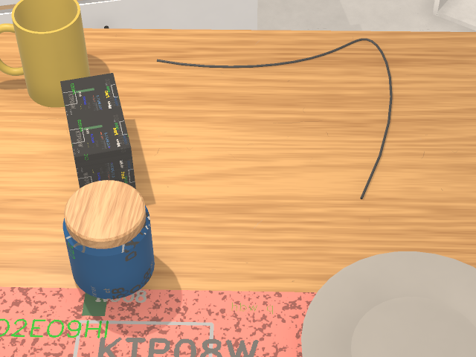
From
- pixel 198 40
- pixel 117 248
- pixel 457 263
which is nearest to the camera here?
pixel 117 248

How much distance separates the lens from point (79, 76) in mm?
1189

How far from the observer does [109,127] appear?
107.5 cm

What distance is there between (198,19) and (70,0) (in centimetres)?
59.8

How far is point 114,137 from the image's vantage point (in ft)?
3.491

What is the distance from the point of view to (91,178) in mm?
1075

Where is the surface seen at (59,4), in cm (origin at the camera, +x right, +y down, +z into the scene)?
(-21.3, -20.6, 118.3)

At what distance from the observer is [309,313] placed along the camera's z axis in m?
0.981

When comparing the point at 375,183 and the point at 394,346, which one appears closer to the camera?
the point at 394,346

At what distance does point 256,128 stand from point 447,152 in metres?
0.223

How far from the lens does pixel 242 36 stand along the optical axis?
129.3cm

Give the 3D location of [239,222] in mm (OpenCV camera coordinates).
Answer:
(1, 47, 1083)

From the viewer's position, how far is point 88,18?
1.702 metres

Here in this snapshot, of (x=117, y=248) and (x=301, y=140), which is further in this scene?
(x=301, y=140)

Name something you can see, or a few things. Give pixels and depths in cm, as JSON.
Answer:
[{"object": "box", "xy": [97, 130], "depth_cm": 107.2}]

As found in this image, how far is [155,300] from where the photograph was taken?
101.2 cm

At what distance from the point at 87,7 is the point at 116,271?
0.816m

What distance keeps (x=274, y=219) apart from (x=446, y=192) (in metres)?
0.197
